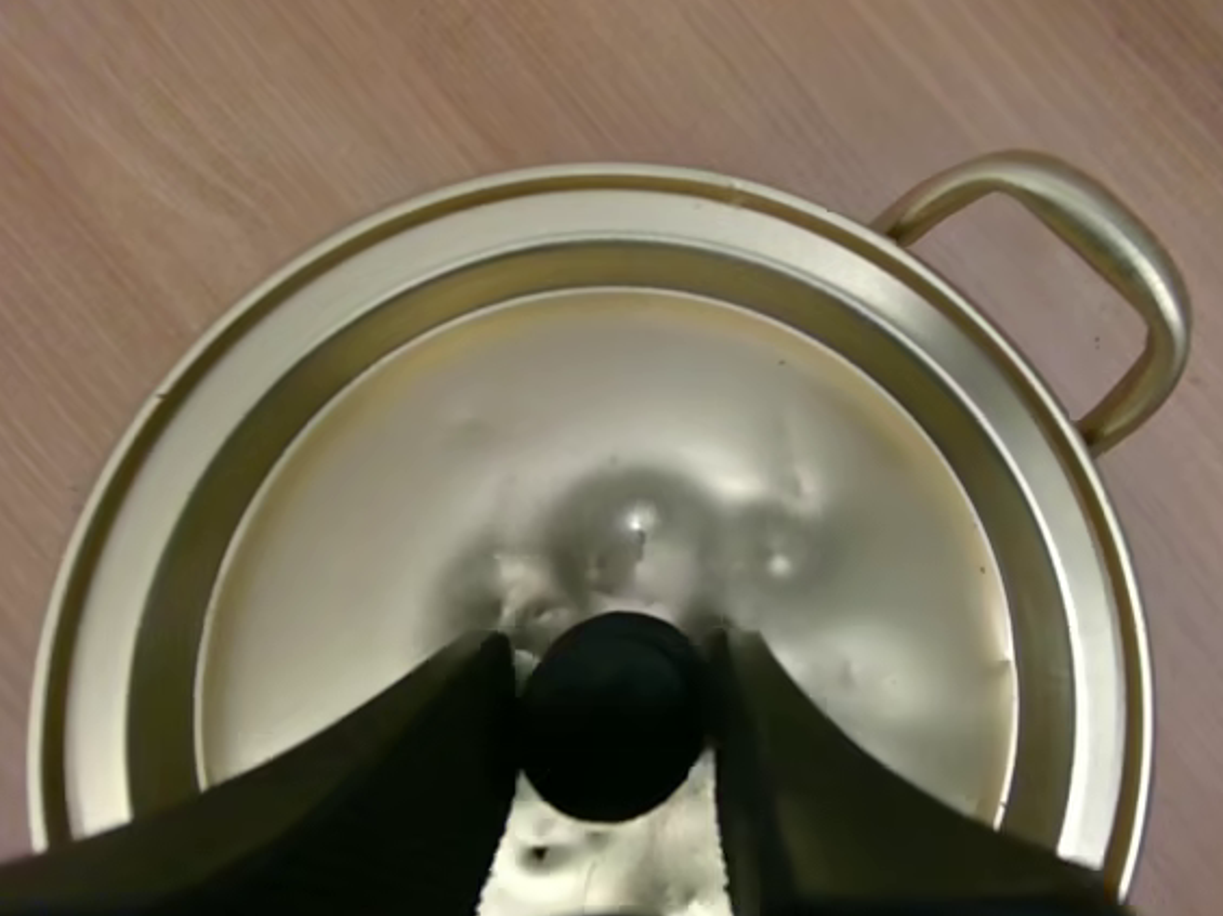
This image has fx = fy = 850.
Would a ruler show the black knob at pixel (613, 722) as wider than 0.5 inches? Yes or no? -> yes
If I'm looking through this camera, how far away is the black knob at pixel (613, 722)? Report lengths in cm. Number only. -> 11.2
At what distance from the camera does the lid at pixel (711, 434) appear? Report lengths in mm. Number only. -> 143
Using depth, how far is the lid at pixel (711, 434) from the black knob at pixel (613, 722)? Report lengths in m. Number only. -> 0.052
